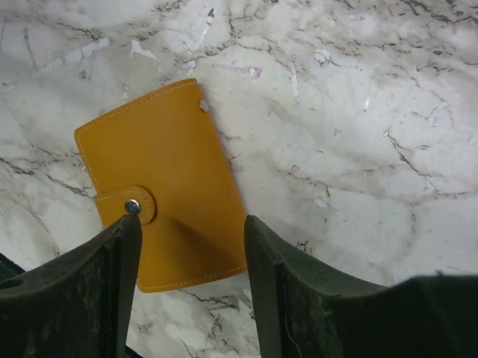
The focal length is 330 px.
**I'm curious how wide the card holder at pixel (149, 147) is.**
About 7.8 cm across.

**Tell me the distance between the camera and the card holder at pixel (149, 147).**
Close to 17.3 cm.

